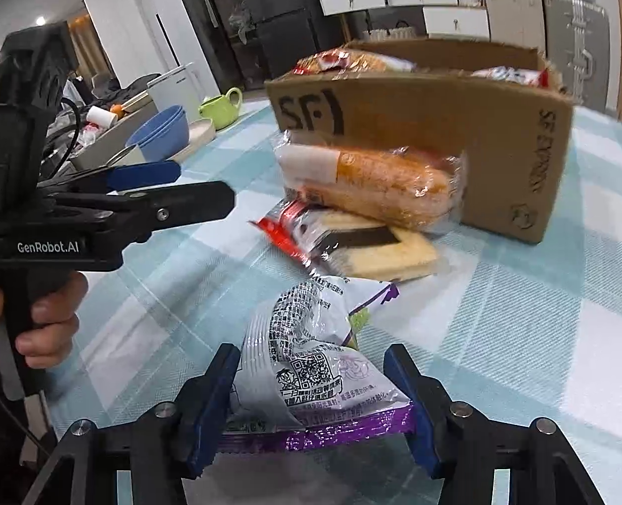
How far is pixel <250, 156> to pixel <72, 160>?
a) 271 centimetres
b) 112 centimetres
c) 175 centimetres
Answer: b
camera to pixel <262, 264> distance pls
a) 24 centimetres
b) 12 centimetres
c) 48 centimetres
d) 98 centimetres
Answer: a
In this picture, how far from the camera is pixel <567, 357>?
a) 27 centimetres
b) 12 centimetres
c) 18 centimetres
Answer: b
